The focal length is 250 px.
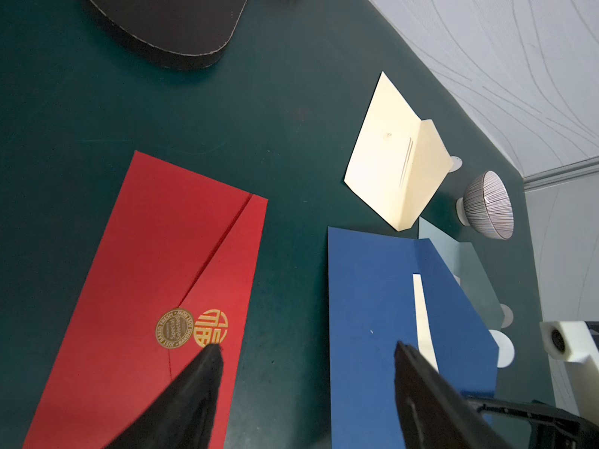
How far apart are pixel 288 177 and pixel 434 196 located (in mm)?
283

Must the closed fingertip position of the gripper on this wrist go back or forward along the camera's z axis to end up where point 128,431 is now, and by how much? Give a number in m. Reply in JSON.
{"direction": "back", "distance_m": 0.035}

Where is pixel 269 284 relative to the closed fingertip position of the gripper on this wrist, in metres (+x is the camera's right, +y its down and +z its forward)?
(-0.031, 0.003, 0.130)

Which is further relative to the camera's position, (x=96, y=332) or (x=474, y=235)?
(x=474, y=235)

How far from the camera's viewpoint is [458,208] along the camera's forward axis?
1.440 ft

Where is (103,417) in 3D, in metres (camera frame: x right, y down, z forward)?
(-0.116, 0.107, 0.157)

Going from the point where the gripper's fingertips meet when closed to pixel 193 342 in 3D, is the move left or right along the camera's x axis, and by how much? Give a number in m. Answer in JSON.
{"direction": "left", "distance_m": 0.081}

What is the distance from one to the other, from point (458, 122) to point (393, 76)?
0.219 m

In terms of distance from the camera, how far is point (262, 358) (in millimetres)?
213

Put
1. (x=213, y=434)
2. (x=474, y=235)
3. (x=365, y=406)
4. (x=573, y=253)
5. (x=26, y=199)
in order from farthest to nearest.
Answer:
(x=573, y=253), (x=474, y=235), (x=365, y=406), (x=213, y=434), (x=26, y=199)

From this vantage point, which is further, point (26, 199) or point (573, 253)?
point (573, 253)

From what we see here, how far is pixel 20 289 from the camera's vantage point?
0.488 feet

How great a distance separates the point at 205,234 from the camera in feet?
0.677

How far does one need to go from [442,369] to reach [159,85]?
35.1 cm

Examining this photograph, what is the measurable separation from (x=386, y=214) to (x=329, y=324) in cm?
15.9

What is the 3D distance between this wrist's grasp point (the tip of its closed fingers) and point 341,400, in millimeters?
152

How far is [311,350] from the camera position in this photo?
238 mm

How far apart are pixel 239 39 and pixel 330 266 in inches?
9.46

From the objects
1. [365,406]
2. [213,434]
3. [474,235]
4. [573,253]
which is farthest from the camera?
[573,253]

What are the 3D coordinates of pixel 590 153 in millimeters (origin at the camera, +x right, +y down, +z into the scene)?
(729, -166, 591)

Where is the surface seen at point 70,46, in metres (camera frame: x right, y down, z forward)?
(-0.160, -0.117, 0.179)

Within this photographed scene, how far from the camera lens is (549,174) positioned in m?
0.668

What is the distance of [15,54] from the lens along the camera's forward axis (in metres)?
0.164

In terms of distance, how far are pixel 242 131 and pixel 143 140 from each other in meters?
0.082

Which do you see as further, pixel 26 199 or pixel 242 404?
pixel 242 404

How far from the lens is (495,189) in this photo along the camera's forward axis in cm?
43.8

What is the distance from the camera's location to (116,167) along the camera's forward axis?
183 mm
